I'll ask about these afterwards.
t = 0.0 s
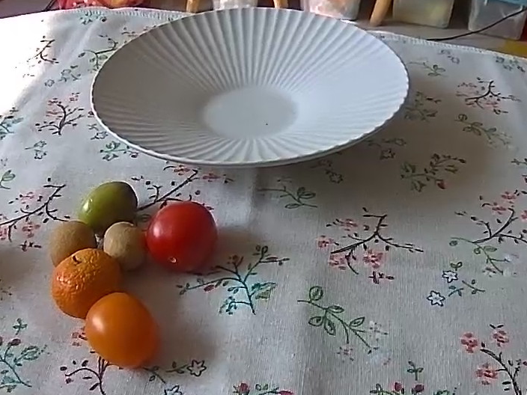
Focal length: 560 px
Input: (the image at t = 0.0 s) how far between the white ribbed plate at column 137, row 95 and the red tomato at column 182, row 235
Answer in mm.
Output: 141 millimeters.
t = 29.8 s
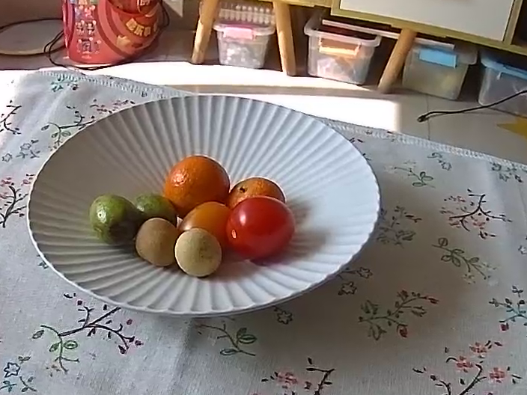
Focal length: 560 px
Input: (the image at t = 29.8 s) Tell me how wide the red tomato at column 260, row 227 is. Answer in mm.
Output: 37 millimeters.
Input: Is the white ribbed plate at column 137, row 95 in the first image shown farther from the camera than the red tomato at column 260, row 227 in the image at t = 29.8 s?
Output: Yes.
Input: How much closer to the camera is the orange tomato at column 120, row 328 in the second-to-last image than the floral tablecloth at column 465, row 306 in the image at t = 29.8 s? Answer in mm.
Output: 98 millimeters.
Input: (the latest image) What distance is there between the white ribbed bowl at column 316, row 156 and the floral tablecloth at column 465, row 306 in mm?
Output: 139 millimeters.
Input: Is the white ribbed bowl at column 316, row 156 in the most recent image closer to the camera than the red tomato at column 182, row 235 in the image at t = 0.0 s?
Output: No.
